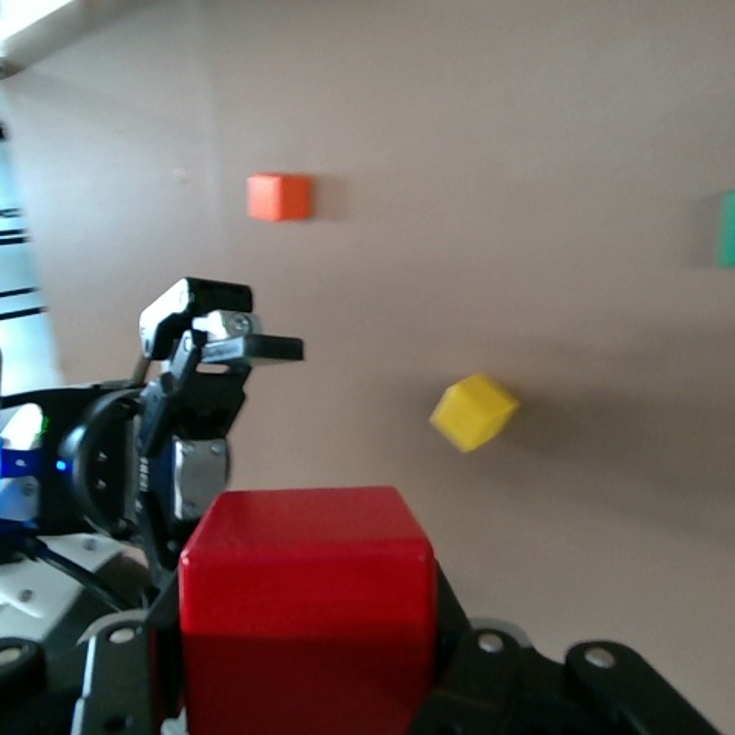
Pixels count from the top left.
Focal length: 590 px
A graduated filter darkens the photo progressively toward its top edge. Which of the orange cube @ (280,198) or the red block @ (308,585) gets darkened more? the orange cube
Would the red block @ (308,585) take up more of the picture if it were relocated to the orange cube @ (280,198)'s position? no
